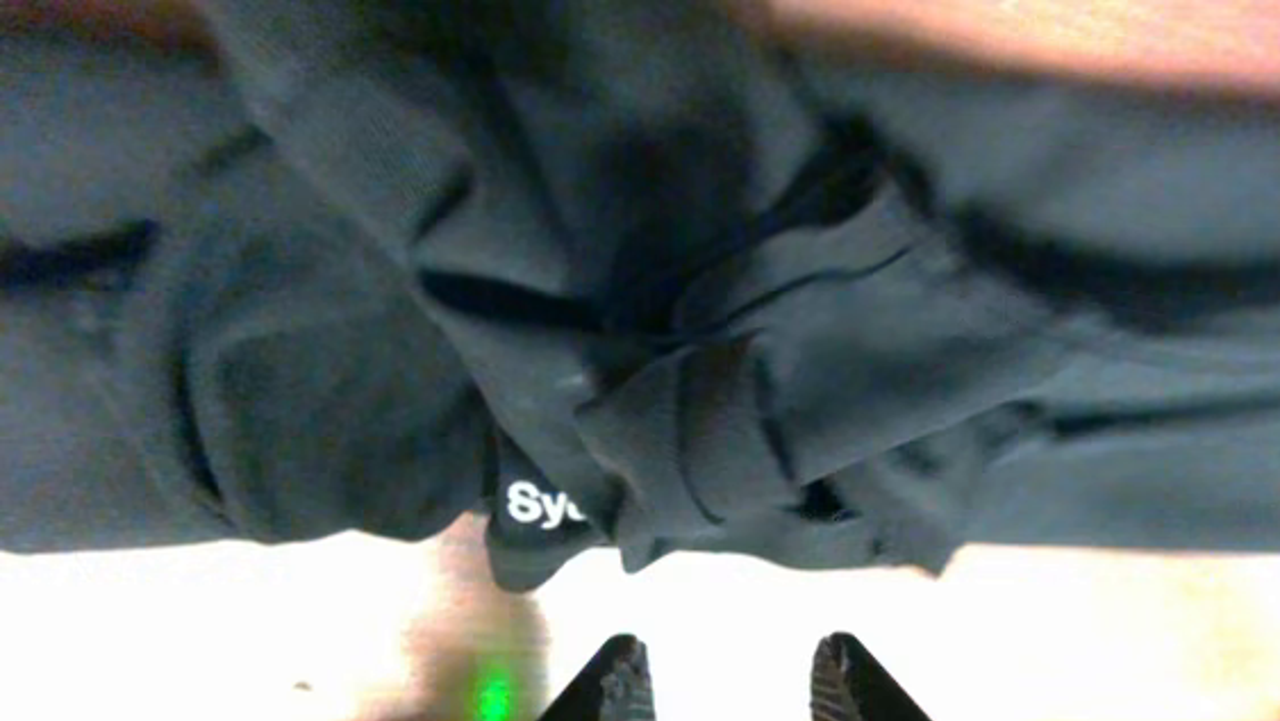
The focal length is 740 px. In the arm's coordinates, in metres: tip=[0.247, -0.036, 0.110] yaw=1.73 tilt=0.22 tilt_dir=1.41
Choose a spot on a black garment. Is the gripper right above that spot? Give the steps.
Black garment: at (871, 317)
Going straight down, the gripper lands at: (672, 460)
Error right in the picture ≈ 0.057 m
Error up in the picture ≈ 0.004 m
Picture right, in the arm's axes = (cos(yaw), sin(yaw)) = (cos(1.73), sin(1.73)) = (-0.159, 0.987)
Picture up, in the arm's axes = (-sin(yaw), cos(yaw)) = (-0.987, -0.159)
Move = error right · picture right + error up · picture up = 0.057 · (-0.159, 0.987) + 0.004 · (-0.987, -0.159) = (-0.013, 0.056) m
Goal = tip + move = (0.247, -0.036) + (-0.013, 0.056) = (0.234, 0.020) m
Length of the move = √((-0.013)² + 0.056²) = 0.057 m
Lined up (within 0.02 m)? 0.057 ≥ 0.02, so no
